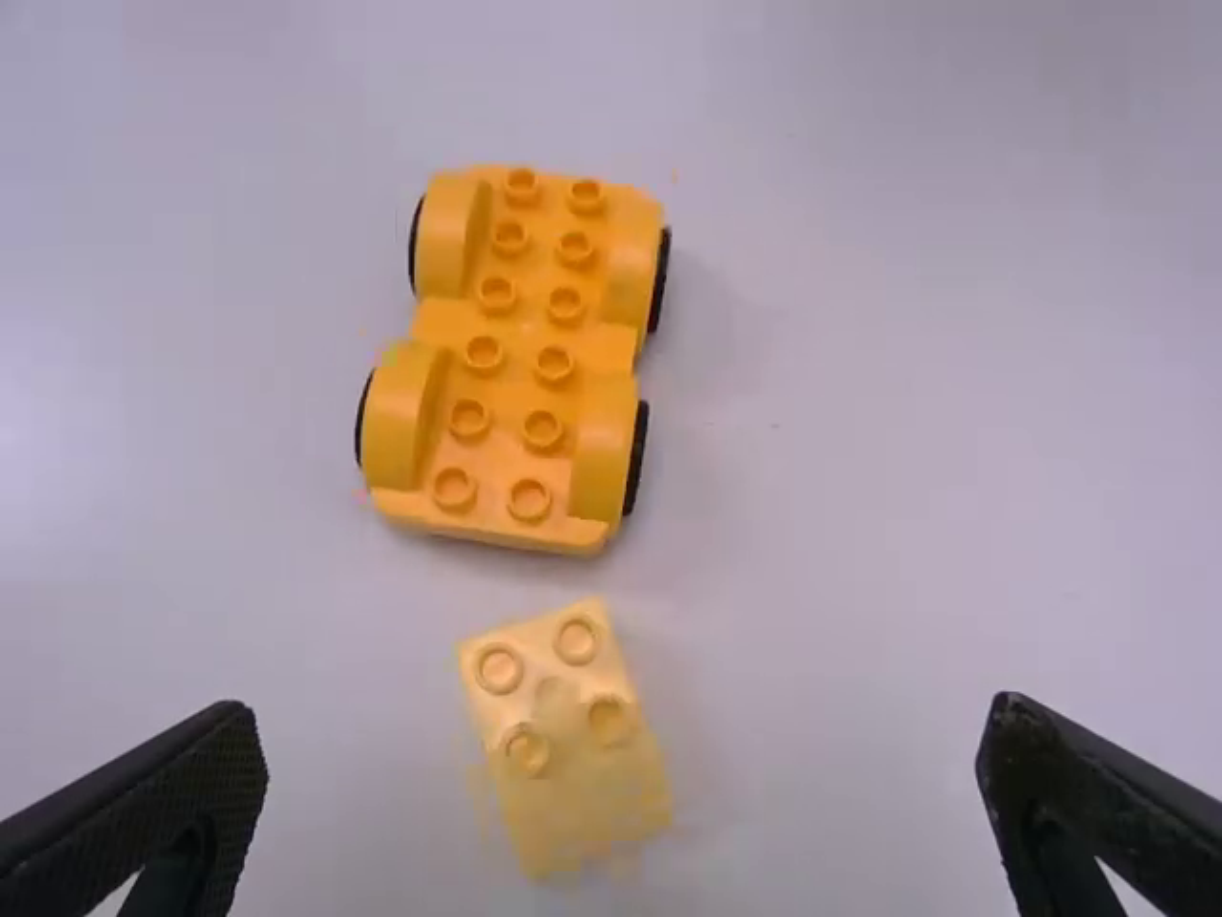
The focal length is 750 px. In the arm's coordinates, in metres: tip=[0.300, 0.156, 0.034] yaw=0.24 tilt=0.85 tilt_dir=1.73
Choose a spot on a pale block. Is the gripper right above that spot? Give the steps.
Pale block: at (560, 738)
Spot straight below the gripper: (593, 755)
Error right in the picture ≈ -0.008 m
Error up in the picture ≈ 0.003 m
Picture right, in the arm's axes = (cos(yaw), sin(yaw)) = (cos(0.24), sin(0.24)) = (0.971, 0.238)
Picture up, in the arm's axes = (-sin(yaw), cos(yaw)) = (-0.238, 0.971)
Move = error right × picture right + error up × picture up = -0.008 × (0.971, 0.238) + 0.003 × (-0.238, 0.971) = (-0.008, 0.001) m
Target = tip + move = (0.300, 0.156) + (-0.008, 0.001) = (0.292, 0.157) m
Length of the move = √((-0.008)² + 0.001²) = 0.008 m
Lined up (within 0.02 m)? 0.008 < 0.02, so yes
